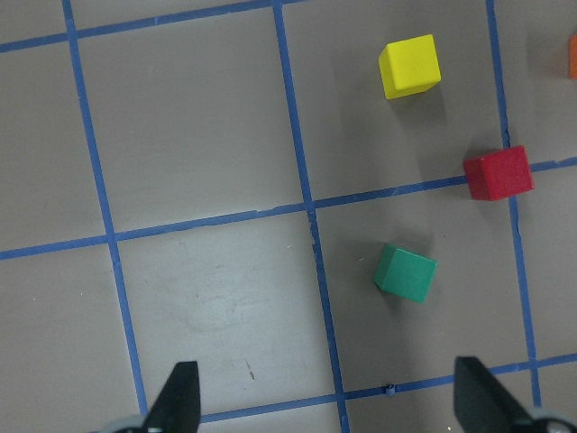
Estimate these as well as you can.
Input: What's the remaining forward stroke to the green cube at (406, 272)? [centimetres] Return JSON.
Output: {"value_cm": 28.7}
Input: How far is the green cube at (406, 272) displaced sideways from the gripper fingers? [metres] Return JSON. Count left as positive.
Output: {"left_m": -0.109}
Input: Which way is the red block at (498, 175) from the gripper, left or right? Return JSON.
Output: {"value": "right"}
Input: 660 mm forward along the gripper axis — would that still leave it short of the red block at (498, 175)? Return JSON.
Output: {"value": false}
